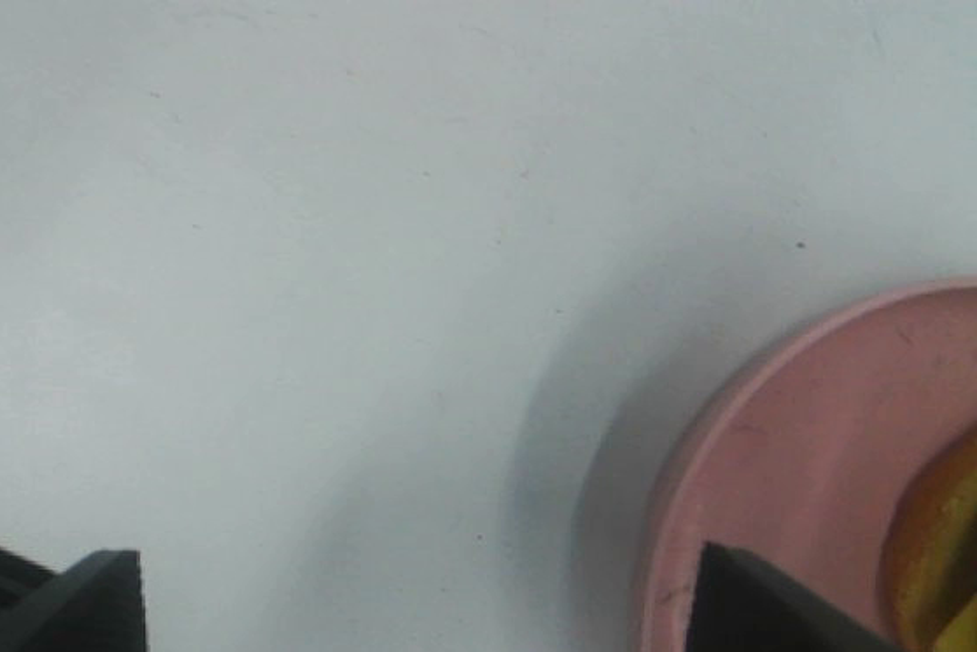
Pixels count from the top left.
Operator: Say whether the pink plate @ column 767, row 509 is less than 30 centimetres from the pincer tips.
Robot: Yes
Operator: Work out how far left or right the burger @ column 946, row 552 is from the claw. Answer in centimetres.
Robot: 15.0 centimetres to the right
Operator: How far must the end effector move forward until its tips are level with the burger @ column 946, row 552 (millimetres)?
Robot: 109 millimetres
